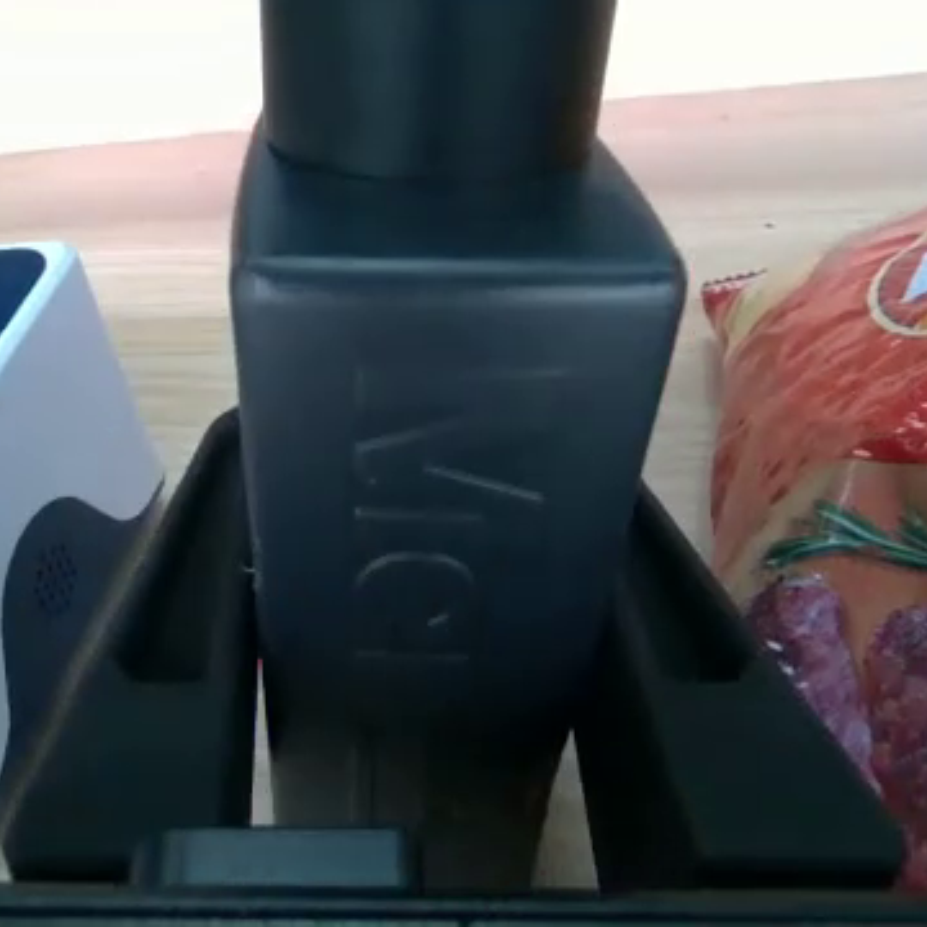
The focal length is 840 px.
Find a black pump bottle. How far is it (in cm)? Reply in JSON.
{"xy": [457, 269], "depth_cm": 6.2}
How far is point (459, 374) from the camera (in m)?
0.066
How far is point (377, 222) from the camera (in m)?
0.065
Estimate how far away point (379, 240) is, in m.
0.064
